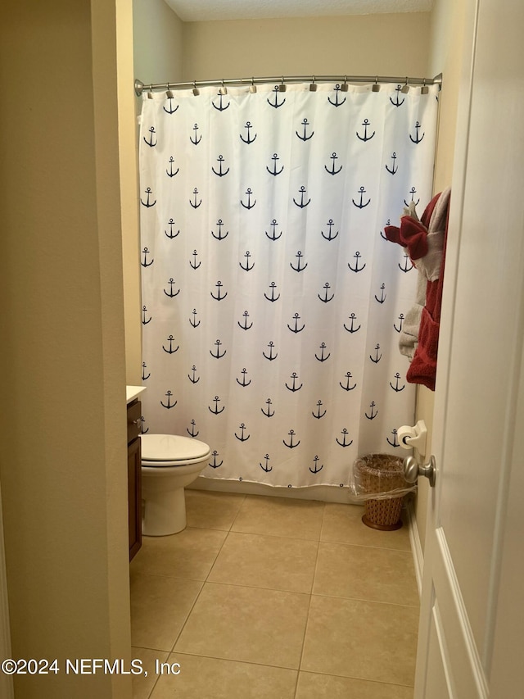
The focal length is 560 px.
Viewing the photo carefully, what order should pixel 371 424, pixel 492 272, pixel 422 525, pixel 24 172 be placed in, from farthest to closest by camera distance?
pixel 371 424
pixel 422 525
pixel 24 172
pixel 492 272

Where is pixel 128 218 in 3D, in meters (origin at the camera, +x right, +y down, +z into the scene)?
(-0.72, -0.71, 3.04)

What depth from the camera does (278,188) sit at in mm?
2900

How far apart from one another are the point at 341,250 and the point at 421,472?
189 centimetres

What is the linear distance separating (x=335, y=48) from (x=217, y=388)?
2.09m

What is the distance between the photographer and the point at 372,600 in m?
2.28

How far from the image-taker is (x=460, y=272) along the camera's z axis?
1.01 meters

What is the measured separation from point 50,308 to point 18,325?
0.09 meters

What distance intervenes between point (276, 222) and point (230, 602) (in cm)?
181

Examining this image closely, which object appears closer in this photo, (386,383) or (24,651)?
(24,651)

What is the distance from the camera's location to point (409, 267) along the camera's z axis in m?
2.81

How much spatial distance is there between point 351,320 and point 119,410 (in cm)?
175

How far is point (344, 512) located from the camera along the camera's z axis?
3.07 m

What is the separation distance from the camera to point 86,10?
1216mm

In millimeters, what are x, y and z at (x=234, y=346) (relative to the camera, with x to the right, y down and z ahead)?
(-150, -18, 3080)

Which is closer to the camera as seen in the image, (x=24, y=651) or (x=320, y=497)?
(x=24, y=651)

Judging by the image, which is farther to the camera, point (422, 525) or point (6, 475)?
point (422, 525)

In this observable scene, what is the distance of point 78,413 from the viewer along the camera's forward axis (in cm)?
137

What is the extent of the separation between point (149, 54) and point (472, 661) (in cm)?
312

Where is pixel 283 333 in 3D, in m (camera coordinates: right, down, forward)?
(0.12, -0.09, 3.00)

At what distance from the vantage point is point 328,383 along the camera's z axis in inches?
119

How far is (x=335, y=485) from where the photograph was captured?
3.10 meters

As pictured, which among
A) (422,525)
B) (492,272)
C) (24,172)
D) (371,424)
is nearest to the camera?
(492,272)
